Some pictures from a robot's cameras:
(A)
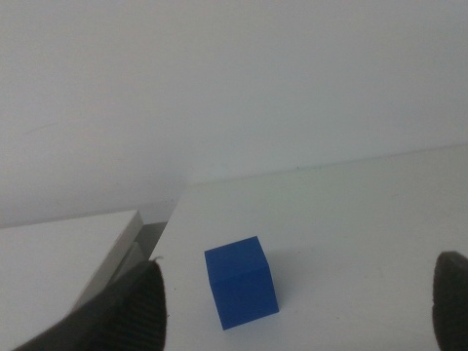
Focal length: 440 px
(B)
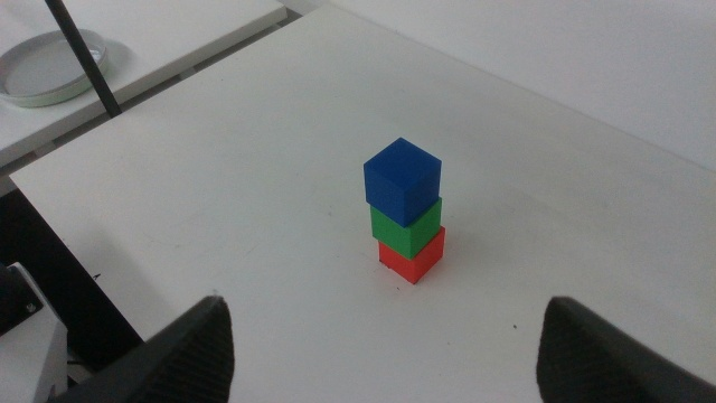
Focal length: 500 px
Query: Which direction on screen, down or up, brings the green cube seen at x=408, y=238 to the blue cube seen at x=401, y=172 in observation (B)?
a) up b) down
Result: a
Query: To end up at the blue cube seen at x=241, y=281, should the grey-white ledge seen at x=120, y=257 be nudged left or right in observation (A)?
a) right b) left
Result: a
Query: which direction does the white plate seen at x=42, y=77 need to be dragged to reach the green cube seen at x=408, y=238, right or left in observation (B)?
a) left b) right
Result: b
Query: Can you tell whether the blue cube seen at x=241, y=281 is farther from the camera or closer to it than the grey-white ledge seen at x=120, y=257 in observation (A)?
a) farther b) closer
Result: b
